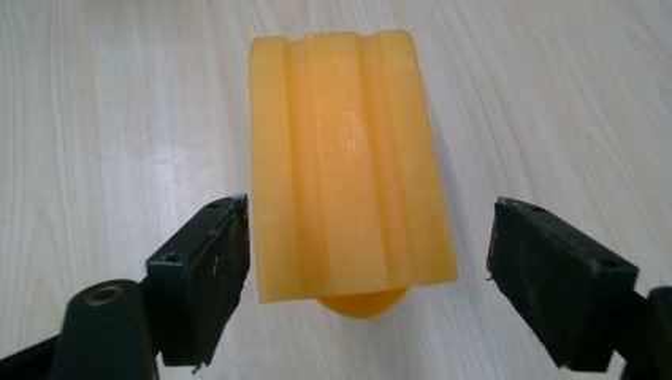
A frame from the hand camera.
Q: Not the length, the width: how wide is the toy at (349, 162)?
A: Roughly 7.2 centimeters.
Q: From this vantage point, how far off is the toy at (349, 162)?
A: 13.1 centimeters, roughly.
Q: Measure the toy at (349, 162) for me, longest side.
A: around 12.3 centimeters
